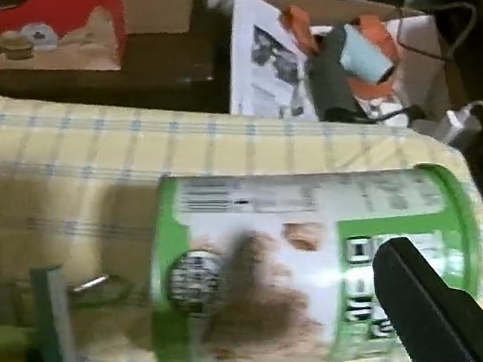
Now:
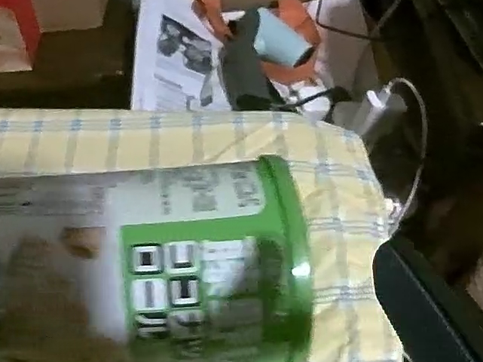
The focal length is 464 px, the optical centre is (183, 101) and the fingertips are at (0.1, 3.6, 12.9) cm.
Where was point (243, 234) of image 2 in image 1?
[432, 228]
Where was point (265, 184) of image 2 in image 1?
[441, 187]
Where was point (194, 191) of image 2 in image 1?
[387, 192]
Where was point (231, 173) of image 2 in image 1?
[410, 178]
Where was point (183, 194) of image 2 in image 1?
[379, 195]
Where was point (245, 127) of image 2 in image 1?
[369, 139]
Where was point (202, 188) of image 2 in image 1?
[393, 189]
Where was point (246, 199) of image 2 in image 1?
[429, 199]
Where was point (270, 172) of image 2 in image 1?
[441, 177]
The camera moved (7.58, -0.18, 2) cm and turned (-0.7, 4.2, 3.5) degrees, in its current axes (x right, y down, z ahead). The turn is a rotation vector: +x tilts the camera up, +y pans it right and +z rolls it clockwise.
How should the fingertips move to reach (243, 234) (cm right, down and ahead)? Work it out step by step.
Match in image 1: (432, 228)
Lens distortion: too large to triangulate
Depth by eye ≈ 16.3 cm
Right of the camera ≈ 2.2 cm
Down from the camera ≈ 4.8 cm
From the fingertips = (right, down, depth) − fingertips = (2.2, 4.8, 16.3) − (0.1, 3.6, 12.9) = (2.1, 1.2, 3.4) cm
Between the fingers? no
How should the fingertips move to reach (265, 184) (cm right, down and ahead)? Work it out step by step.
Match in image 1: (441, 187)
Lens distortion: too large to triangulate
Depth by eye ≈ 17.9 cm
Right of the camera = (x − centre x) × depth ÷ focal length = (265 − 183) × 17.9 ÷ 464 = 3.2 cm
Down from the camera = (y − centre y) × depth ÷ focal length = (184 − 101) × 17.9 ÷ 464 = 3.2 cm
From the fingertips = (right, down, depth) − fingertips = (3.2, 3.2, 17.9) − (0.1, 3.6, 12.9) = (3.1, -0.4, 5.0) cm
Between the fingers? no
